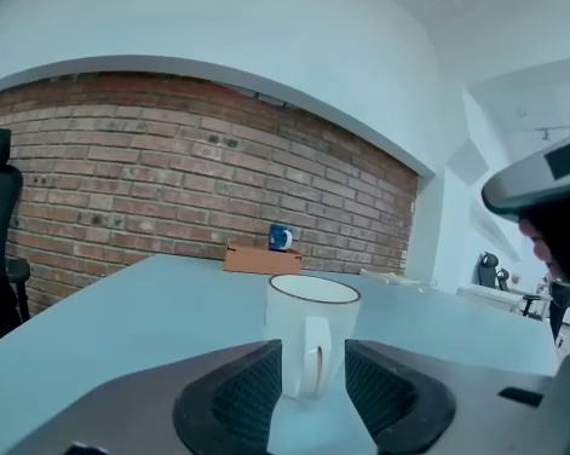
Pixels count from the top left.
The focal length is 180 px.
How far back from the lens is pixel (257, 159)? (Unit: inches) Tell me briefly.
About 27.7 in.
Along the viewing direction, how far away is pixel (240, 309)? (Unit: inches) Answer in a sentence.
Pixel (240, 309) sits about 11.0 in away.
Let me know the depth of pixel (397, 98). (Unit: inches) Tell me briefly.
Approximately 29.5 in.
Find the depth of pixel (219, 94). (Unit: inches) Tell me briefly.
About 25.8 in.
